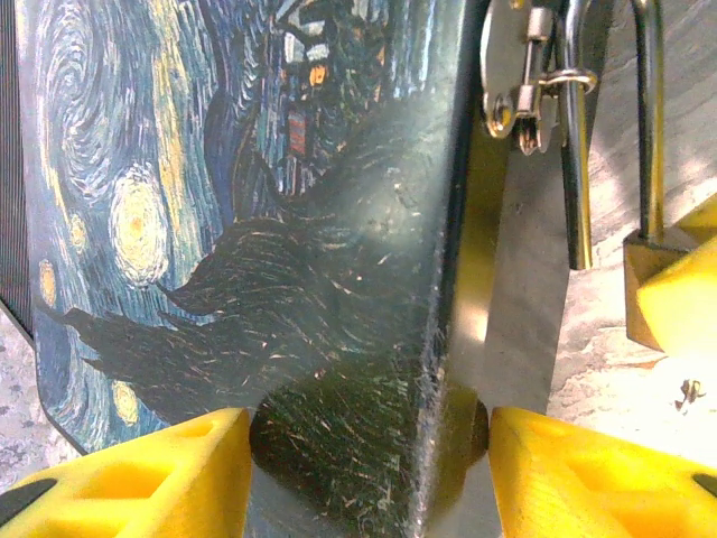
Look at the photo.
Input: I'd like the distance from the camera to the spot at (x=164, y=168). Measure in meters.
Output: Approx. 0.103 m
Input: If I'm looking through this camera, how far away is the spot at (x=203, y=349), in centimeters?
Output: Approx. 10.1 cm
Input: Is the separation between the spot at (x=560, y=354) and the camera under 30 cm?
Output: Yes
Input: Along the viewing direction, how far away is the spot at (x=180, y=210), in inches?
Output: Approx. 4.0 in
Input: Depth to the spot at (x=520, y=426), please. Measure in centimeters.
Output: Approx. 7.9 cm
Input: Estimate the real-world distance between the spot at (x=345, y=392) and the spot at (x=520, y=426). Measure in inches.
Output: Approx. 1.3 in
